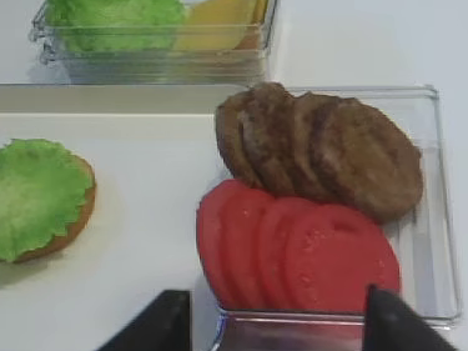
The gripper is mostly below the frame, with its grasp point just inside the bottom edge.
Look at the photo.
Would you say the brown meat patties at pixel column 325, row 151 is less than 6 inches from the gripper's fingertips?
1. No
2. Yes
=> 1
For the next grasp on the round red tomato slices at pixel column 298, row 247, shift left or shift right?
1. left
2. right
=> 2
What is the forward (approach-axis) distance from the jaw tips to the round red tomato slices at pixel column 298, row 247?
1. 9 inches
2. 16 inches
=> 1
